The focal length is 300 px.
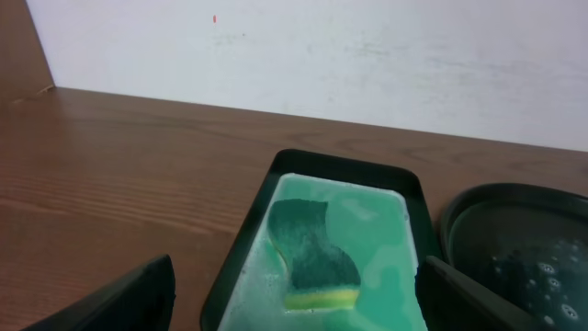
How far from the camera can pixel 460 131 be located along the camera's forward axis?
23.35 inches

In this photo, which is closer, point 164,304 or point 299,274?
point 164,304

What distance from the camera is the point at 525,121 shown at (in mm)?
575

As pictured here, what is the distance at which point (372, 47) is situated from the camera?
52.4 cm

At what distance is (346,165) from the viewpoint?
400mm

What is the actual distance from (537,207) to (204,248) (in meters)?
0.442

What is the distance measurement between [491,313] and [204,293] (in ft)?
0.804

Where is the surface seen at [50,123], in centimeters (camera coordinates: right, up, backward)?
(-40.4, 7.0, -48.5)

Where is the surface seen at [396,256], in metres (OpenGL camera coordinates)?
(0.105, -0.094, -0.312)

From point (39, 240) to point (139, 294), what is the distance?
302mm

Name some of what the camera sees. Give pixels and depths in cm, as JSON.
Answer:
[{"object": "teal tray", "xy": [245, 233], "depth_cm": 29.9}, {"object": "teal sponge", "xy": [312, 257], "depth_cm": 26.3}]

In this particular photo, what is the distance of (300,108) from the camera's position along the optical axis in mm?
593

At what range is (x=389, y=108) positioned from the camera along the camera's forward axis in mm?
580

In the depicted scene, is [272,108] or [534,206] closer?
[534,206]

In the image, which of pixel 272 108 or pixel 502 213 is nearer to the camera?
pixel 502 213

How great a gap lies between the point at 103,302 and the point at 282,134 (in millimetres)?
475

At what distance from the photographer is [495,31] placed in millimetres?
498

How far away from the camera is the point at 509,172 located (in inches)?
19.51
